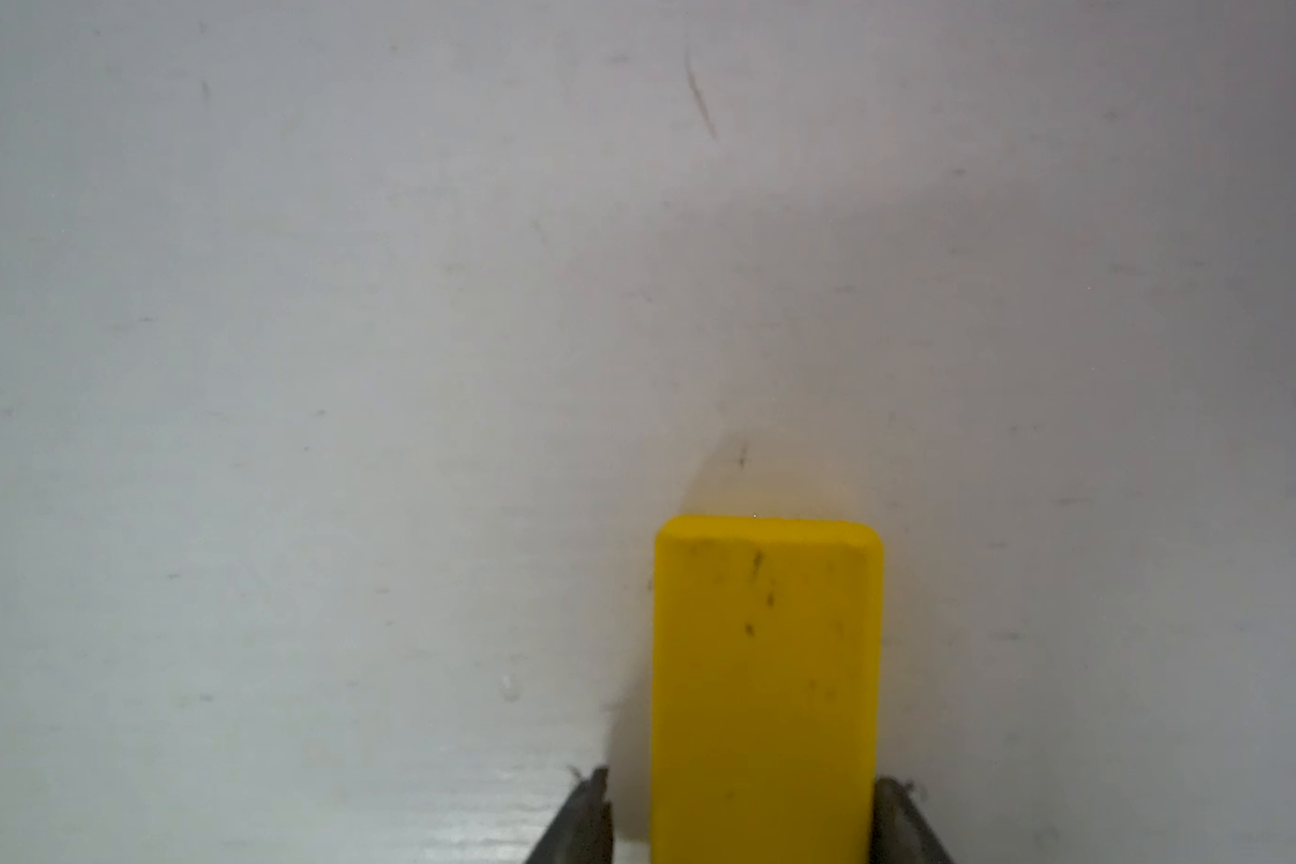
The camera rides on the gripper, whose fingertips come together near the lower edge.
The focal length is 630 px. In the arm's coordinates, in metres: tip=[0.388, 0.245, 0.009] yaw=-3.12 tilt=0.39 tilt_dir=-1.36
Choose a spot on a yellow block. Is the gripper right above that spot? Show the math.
Yellow block: at (764, 755)
Where the gripper would land: (751, 823)
Offset right in the picture ≈ 0.001 m
Offset up in the picture ≈ 0.016 m
Picture right, in the arm's axes = (cos(yaw), sin(yaw)) = (cos(-3.12), sin(-3.12)) = (-1.000, -0.022)
Picture up, in the arm's axes = (-sin(yaw), cos(yaw)) = (0.022, -1.000)
Move = offset right · picture right + offset up · picture up = 0.001 · (-1.000, -0.022) + 0.016 · (0.022, -1.000) = (-0.001, -0.016) m
Target = tip + move = (0.388, 0.245) + (-0.001, -0.016) = (0.387, 0.229) m
Length of the move = √((-0.001)² + (-0.016)²) = 0.016 m
Lined up (within 0.02 m)? 0.016 < 0.02, so yes
